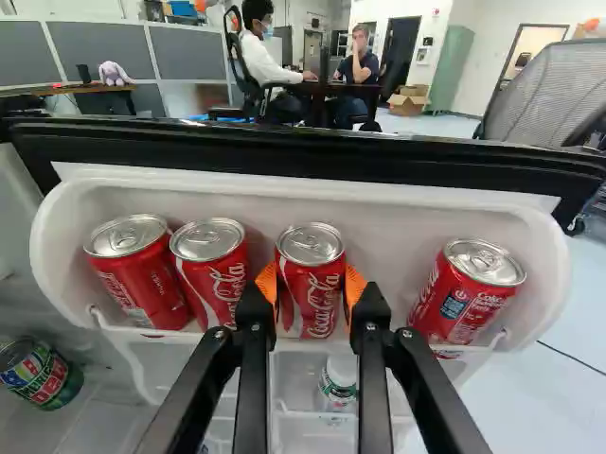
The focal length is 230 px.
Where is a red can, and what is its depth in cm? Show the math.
Location: (310, 251)
Opposite edges: (280, 280), (343, 280)
Size in the image = 343 - 280 = 63 px
True size ~ 4.8 cm
Depth = focal length * true size / size in the image = 230 * 4.8 / 63 = 17.5 cm
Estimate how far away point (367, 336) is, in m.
0.122
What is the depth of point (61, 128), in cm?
15.6
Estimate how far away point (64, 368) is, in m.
0.323
